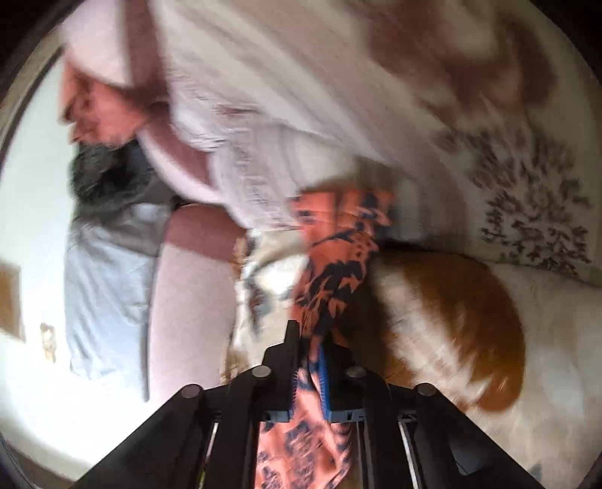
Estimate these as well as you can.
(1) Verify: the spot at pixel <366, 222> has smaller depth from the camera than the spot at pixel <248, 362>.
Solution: Yes.
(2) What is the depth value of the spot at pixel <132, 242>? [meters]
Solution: 0.466 m.
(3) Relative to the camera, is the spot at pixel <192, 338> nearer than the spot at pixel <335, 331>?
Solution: No.
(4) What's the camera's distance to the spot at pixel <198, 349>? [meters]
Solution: 0.452 m.
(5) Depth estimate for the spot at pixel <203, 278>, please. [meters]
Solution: 0.450 m.
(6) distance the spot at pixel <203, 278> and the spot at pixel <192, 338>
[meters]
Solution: 0.138 m.
